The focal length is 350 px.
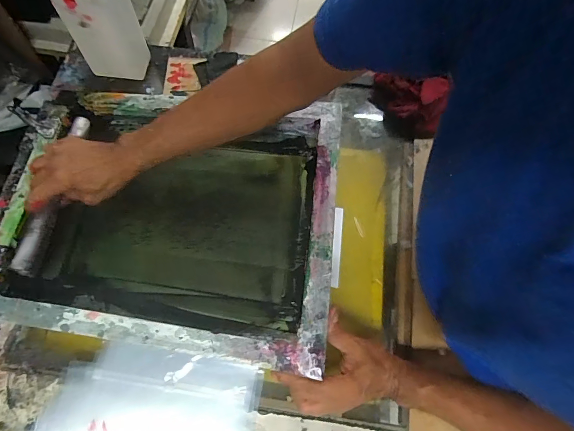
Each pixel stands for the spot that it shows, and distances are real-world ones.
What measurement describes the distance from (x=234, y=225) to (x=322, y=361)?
206mm

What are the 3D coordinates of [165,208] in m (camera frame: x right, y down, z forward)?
(-0.177, -0.010, 0.494)

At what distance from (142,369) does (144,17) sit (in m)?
0.646

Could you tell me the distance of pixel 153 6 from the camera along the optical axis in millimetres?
694

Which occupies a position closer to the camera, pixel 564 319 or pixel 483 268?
pixel 564 319

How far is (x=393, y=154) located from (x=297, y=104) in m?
0.237

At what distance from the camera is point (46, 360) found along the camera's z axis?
1.432ft

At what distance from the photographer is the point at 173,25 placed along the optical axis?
2.414 ft

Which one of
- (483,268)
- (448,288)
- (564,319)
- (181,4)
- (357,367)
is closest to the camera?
(564,319)

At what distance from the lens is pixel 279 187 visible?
19.58 inches

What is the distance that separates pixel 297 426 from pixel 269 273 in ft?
0.632

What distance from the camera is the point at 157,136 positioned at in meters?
0.421

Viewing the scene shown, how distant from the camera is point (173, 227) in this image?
48.2 cm

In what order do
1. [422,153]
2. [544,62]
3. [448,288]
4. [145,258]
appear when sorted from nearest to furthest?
[544,62] → [448,288] → [145,258] → [422,153]

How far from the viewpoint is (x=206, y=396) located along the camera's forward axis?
439 millimetres

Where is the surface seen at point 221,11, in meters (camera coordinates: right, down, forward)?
(-0.274, -0.840, 1.427)

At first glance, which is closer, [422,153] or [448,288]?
[448,288]

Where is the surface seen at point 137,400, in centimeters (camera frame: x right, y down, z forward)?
(-18.7, 23.0, 42.2)

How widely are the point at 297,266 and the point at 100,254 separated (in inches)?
10.75

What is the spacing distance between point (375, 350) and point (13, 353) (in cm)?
46.7

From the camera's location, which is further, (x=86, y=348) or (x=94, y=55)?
(x=94, y=55)

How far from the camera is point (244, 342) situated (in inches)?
15.18

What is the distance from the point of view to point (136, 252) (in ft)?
1.541
